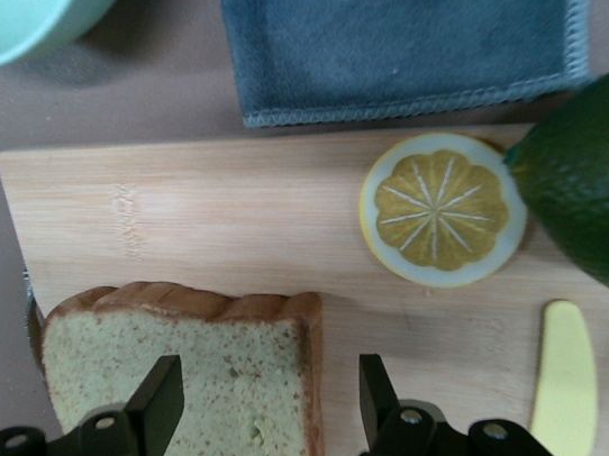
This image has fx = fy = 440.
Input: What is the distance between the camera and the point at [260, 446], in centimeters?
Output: Approximately 20.2 centimeters.
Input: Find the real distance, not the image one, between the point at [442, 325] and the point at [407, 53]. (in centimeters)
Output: Approximately 10.6 centimeters.
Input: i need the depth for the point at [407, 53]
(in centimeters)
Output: Approximately 15.3 centimeters.
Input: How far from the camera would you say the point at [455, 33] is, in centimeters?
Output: Approximately 14.8 centimeters.
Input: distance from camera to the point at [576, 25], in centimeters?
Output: Approximately 14.0 centimeters.
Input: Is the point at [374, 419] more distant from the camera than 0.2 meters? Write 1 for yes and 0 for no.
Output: 0
